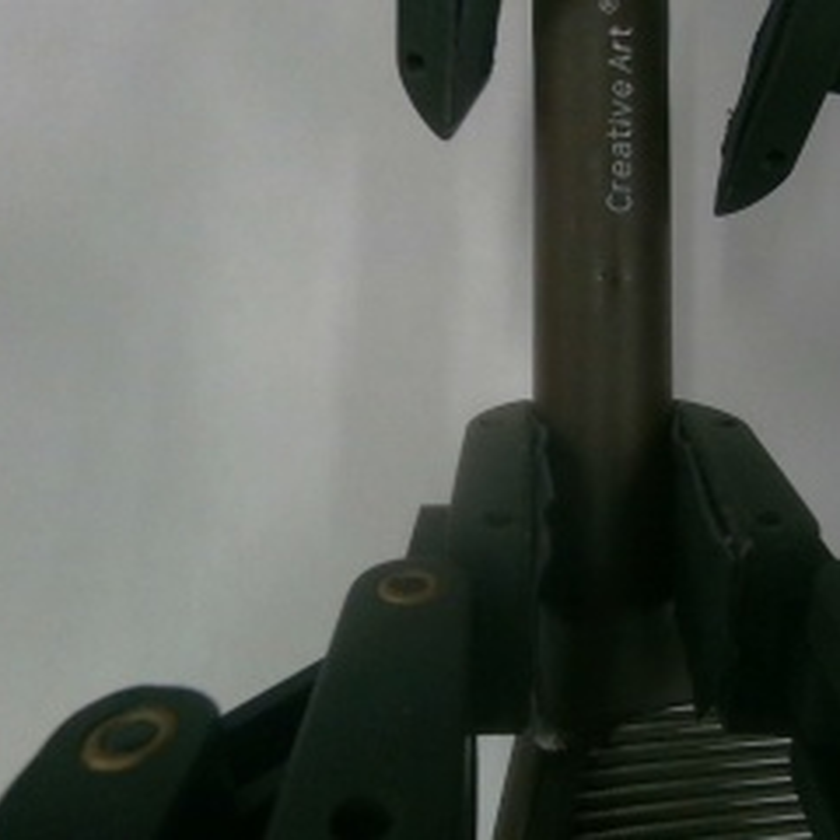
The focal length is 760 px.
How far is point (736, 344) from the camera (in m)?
0.16
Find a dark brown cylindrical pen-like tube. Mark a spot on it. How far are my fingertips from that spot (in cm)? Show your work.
Where the fingertips would meet: at (594, 470), depth ≈ 11.4 cm
Dark brown cylindrical pen-like tube: at (603, 320), depth ≈ 8.1 cm
Forward = object depth - fingertip depth = 8.1 - 11.4 = -3.3 cm
Right of the fingertips ≈ -0.2 cm
Down from the fingertips ≈ -1.8 cm
Distance = √(forward² + right² + down²) = √((-3.3)² + (-0.2)² + (-1.8)²) = 3.8 cm
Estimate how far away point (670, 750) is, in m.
0.08
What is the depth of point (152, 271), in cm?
16.1
